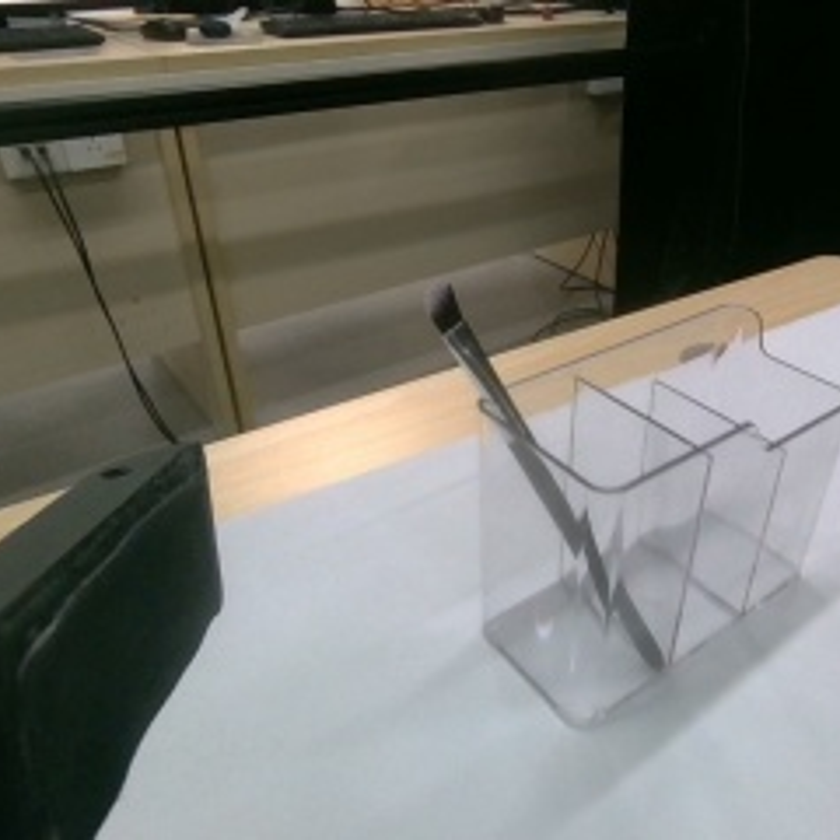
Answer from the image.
Operator: Scanning sideways across the image, starting from which edge, left or right, would the outlet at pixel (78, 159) turn up sooner?
Robot: Left
Operator: Because of the outlet, which side of the frame is the safe lane, right or left?
Robot: Right
Operator: Of the two sideways gaps around the organizer at pixel (645, 512), is the gap to the left border the smaller one?
Robot: No
